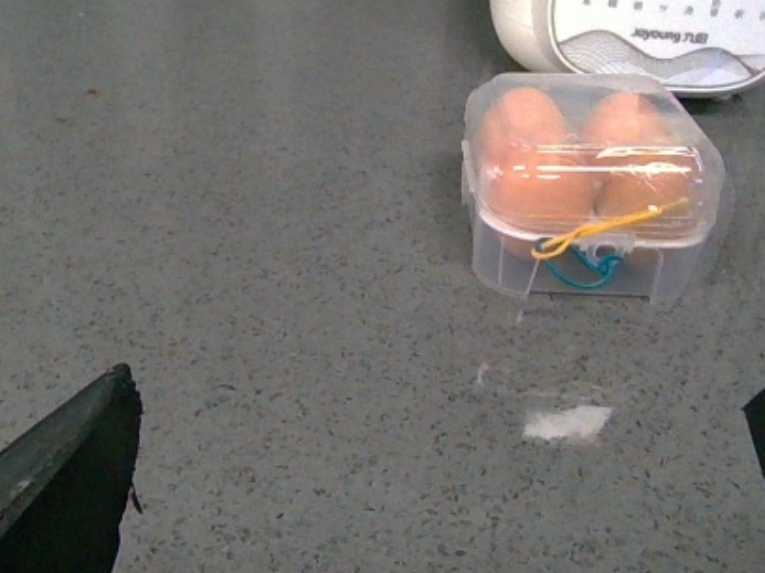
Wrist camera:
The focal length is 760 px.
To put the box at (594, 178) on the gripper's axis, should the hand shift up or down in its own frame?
down

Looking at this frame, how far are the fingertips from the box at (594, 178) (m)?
0.213 m

